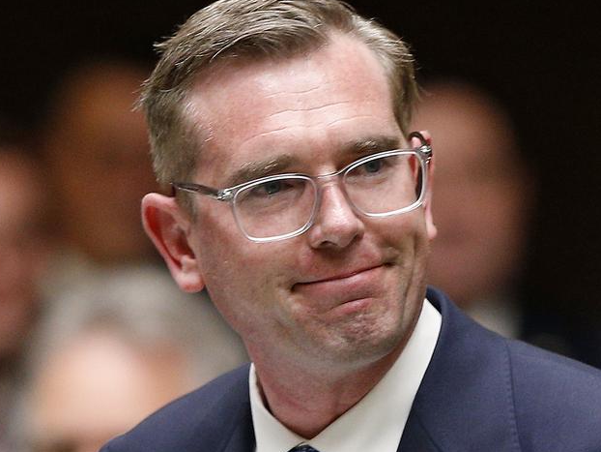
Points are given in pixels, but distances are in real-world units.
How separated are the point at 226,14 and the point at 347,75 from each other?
30 centimetres

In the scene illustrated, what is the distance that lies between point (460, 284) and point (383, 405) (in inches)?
140

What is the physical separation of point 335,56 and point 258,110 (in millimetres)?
258

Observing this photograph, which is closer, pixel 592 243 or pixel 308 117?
pixel 308 117

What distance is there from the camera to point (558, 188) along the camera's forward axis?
982 cm

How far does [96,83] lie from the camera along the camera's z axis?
9789 millimetres

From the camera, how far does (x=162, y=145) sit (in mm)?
5871

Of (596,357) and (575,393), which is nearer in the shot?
(575,393)

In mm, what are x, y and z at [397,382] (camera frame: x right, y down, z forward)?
(194, 313, 5434)

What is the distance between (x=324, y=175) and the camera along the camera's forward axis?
519 cm

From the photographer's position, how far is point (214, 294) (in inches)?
224

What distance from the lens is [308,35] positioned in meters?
5.45

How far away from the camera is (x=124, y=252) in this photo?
943 centimetres

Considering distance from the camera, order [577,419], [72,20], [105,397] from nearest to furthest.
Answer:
[577,419] < [105,397] < [72,20]

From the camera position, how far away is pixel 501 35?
9.91m

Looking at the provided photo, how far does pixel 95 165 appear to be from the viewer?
964 centimetres

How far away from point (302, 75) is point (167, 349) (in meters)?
3.68

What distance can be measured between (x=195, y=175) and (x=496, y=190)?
3.75 meters

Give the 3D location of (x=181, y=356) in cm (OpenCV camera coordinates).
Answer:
(-39, 43, 895)

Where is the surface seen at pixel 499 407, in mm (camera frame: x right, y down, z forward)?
(375, 343, 5137)

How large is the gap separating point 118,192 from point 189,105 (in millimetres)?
3922

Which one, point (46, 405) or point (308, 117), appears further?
point (46, 405)

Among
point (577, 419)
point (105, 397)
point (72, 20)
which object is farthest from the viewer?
point (72, 20)
